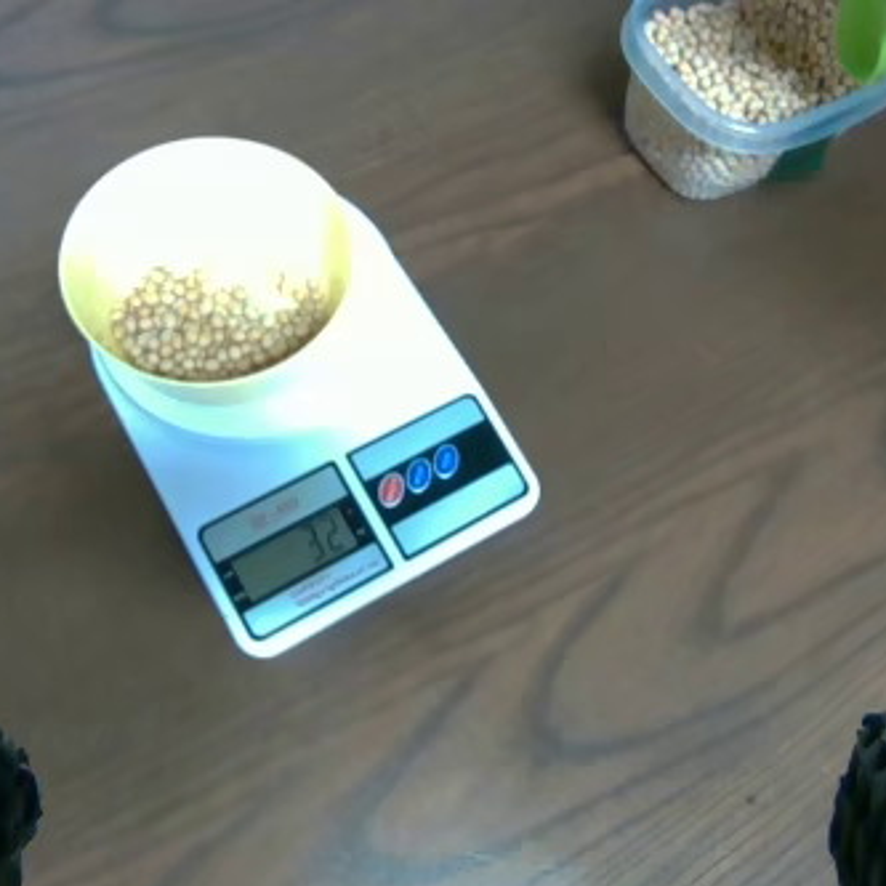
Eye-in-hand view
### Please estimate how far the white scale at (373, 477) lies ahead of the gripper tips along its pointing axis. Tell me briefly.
Still 10.9 in.

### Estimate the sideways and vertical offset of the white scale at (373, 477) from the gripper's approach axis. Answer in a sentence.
The gripper should go 1.2 in to the left and 3.8 in down.

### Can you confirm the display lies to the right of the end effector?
no

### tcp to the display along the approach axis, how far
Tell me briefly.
Roughly 10.0 in ahead of the tips.

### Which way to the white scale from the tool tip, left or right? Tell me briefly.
The white scale? left.

